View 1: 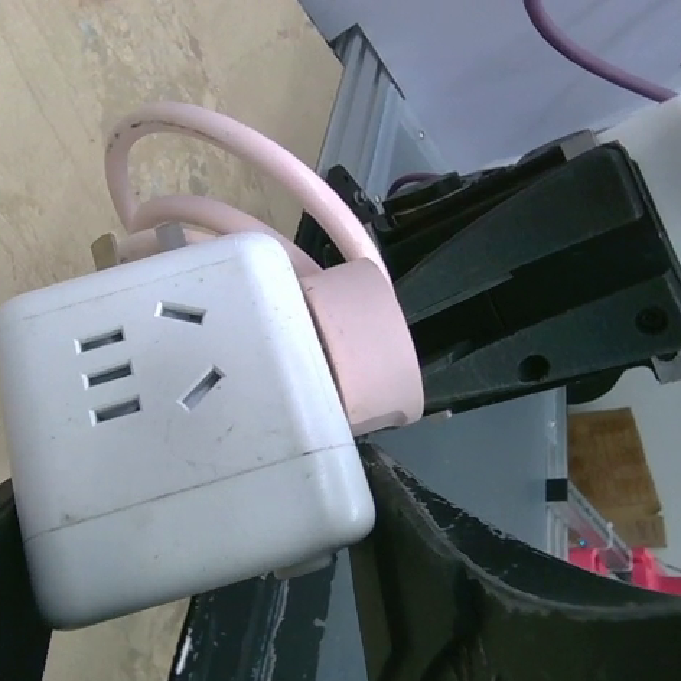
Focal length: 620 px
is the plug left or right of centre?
left
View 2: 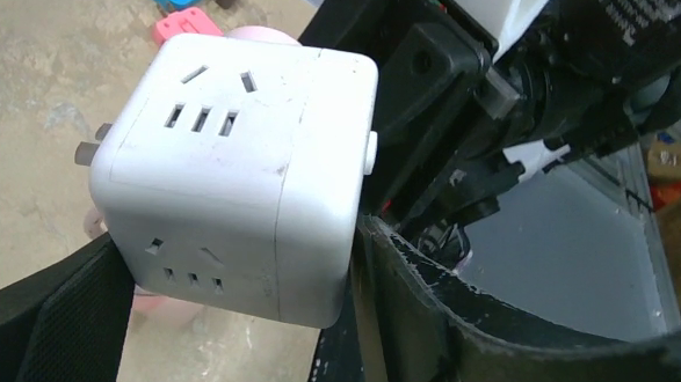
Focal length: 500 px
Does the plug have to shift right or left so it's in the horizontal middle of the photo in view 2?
right
